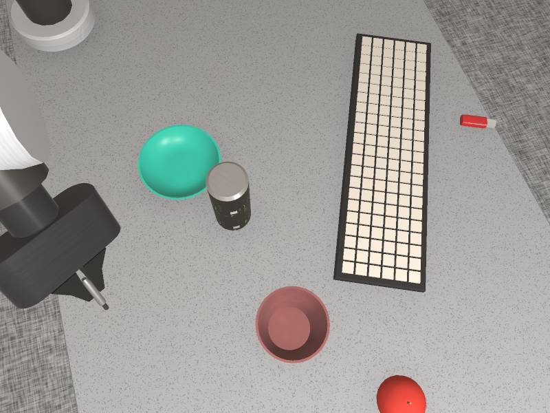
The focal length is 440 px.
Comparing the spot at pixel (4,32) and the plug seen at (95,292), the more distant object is the spot at pixel (4,32).
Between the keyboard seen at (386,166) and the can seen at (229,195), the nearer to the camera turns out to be the can.
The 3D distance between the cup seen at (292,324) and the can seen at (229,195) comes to 0.209m.
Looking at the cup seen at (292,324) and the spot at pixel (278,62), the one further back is the spot at pixel (278,62).
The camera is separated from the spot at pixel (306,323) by 0.612m.
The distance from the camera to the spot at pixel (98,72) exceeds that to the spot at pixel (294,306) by 0.126m.
